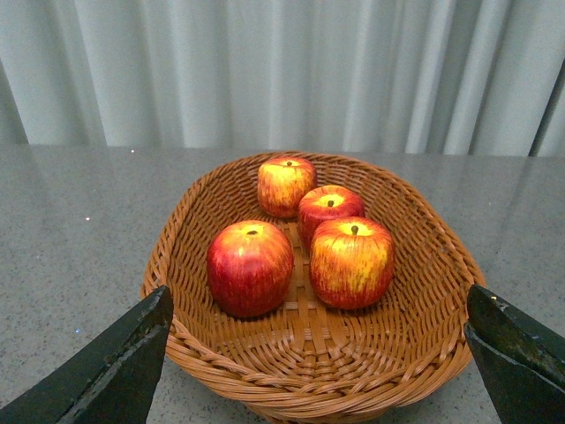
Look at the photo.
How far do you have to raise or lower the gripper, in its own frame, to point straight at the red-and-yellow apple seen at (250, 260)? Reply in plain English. The up/down move of the end effector in its own frame that lines it up with the red-and-yellow apple seen at (250, 260) is 8.5 cm down.
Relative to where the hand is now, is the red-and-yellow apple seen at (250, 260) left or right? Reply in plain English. Relative to the gripper, the red-and-yellow apple seen at (250, 260) is on the left.
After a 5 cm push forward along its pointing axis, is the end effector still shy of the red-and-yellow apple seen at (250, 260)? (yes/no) Yes
